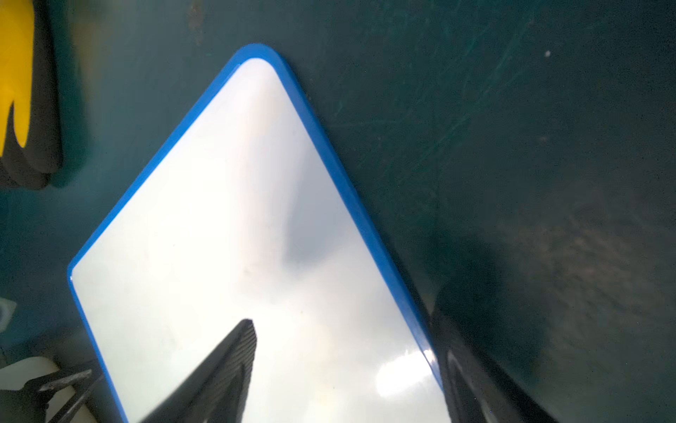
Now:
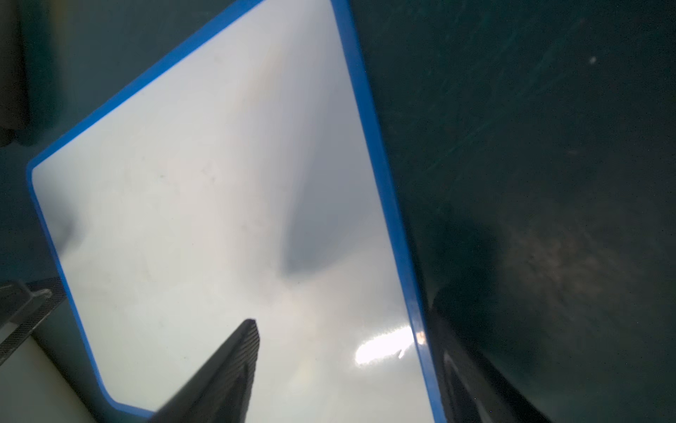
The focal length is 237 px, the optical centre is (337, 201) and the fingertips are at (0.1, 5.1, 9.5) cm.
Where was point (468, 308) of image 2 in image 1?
[469, 303]
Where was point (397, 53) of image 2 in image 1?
[374, 69]
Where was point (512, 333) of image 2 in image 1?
[513, 324]
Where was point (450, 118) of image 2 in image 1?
[427, 120]
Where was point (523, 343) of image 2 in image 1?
[525, 333]
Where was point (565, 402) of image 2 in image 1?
[574, 394]
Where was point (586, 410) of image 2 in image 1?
[598, 401]
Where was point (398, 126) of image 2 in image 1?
[381, 132]
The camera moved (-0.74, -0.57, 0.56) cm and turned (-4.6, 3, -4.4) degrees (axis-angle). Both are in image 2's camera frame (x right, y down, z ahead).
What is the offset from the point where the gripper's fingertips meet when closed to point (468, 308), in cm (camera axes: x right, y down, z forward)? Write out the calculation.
In image 1: (469, 303)
Lens distortion: small
Without the rotation = (469, 303) rotated by (4.6, -3, 4.4) degrees = (442, 288)
Disparity in x = 442 - 468 = -26 px
Pixels from centre = 442 - 337 = 105 px
Depth = (focal length * move right - pixels from centre * move ahead) / disparity = (237 * (-0.74) - 105 * 0.56) / (-26) = (-175.38 - 58.8) / (-26) = -234.18 / (-26) = 9.0 cm
Right of the camera: about 5.0 cm
Down from the camera: about 3.8 cm
Offset = (right, down, depth) - fingertips = (5.0, 3.8, 9.0) - (0.1, 5.1, 9.5) = (4.9, -1.3, -0.5) cm
Would closing now pinch that exact spot? maybe
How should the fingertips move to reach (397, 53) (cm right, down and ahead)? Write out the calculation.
In image 1: (374, 69)
Lens distortion: small
Without the rotation = (374, 69) rotated by (4.6, -3, 4.4) degrees = (374, 47)
Disparity in x = 374 - 397 = -23 px
Pixels from centre = 374 - 337 = 37 px
Depth = (focal length * move right - pixels from centre * move ahead) / disparity = (237 * (-0.74) - 37 * 0.56) / (-23) = (-175.38 - 20.72) / (-23) = -196.1 / (-23) = 8.5 cm
Right of the camera: about 2.2 cm
Down from the camera: about -4.9 cm
Offset = (right, down, depth) - fingertips = (2.2, -4.9, 8.5) - (0.1, 5.1, 9.5) = (2.1, -10.0, -1.0) cm
Would closing now pinch that exact spot? no
